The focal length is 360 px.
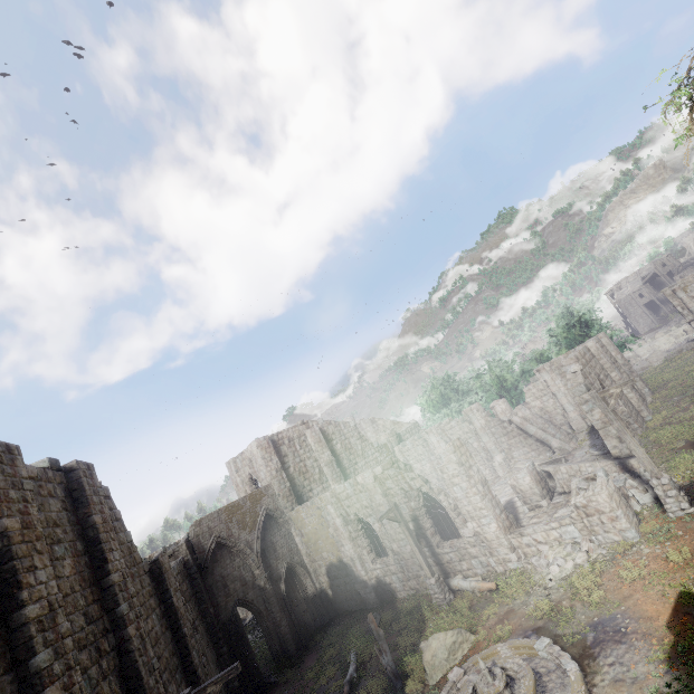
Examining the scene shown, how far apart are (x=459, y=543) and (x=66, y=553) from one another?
1593 cm

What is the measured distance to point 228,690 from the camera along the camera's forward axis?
18.0 metres

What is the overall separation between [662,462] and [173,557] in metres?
25.5

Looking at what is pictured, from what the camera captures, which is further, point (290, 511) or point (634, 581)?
point (290, 511)

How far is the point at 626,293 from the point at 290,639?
260ft

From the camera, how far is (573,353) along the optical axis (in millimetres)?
22928

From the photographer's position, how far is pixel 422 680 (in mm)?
12108

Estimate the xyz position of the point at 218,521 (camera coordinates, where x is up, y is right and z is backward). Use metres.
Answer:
(-11.29, -8.28, -22.78)

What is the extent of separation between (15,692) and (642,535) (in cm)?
1785

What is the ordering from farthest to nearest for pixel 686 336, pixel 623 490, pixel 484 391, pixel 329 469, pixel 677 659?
pixel 686 336 > pixel 484 391 > pixel 329 469 > pixel 623 490 > pixel 677 659

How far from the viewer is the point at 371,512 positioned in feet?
68.7

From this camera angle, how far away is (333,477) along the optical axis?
1189 inches

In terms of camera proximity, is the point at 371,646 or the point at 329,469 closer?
the point at 371,646

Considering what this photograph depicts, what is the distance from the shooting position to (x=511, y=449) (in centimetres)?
2936

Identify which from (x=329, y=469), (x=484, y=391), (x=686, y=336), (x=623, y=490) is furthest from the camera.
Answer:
(x=686, y=336)

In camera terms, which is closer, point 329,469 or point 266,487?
point 266,487

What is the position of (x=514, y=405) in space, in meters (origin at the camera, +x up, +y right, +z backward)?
(-6.21, 17.53, -37.57)

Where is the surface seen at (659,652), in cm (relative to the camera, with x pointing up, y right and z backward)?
(-713, 728, -833)

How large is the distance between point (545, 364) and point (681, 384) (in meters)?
8.61

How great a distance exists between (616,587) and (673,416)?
49.9 feet

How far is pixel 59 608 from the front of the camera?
8.51m

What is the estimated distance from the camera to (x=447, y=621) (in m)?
13.8

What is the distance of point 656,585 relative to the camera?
10.2 meters
